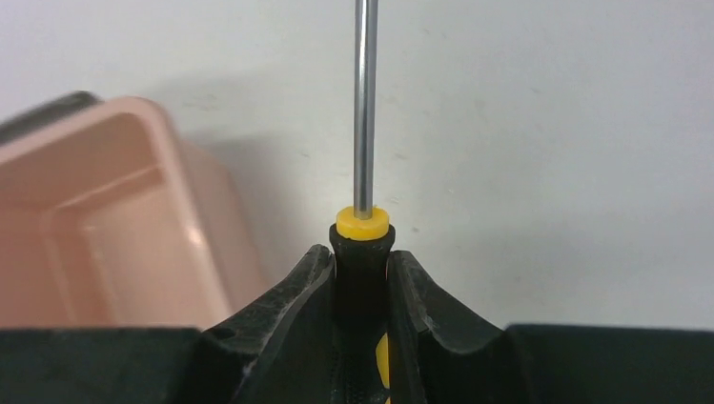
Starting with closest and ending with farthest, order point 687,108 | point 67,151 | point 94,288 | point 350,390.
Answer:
point 350,390
point 67,151
point 687,108
point 94,288

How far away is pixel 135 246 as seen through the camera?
42.2 centimetres

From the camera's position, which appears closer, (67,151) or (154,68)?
(67,151)

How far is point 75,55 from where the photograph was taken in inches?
17.70

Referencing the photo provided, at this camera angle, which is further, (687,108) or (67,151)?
(687,108)

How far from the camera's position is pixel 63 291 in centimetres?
40.3

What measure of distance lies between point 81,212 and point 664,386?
1.596ft

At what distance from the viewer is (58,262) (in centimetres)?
40.9

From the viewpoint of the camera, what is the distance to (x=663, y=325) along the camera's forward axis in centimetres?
37.1

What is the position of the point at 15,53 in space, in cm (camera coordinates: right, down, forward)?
(-37.4, -16.3, 45.8)

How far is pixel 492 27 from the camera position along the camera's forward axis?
1.316 ft

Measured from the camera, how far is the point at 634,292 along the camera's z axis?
375 millimetres

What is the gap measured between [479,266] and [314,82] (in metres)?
0.24

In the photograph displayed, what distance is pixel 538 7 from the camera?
397 mm

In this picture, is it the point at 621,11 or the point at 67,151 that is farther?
the point at 621,11

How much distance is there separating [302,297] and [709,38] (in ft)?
1.58

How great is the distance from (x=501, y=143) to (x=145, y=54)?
1.249 feet

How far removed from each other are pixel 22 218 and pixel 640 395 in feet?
1.57

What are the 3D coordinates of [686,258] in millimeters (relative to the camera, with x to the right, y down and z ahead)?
(306, 53, 371)

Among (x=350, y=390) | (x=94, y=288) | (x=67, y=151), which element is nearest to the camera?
(x=350, y=390)

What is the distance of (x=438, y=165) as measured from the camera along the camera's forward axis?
0.40m

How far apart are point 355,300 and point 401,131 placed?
297 mm

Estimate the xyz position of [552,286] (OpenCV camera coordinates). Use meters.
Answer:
(0.185, 0.080, 0.384)
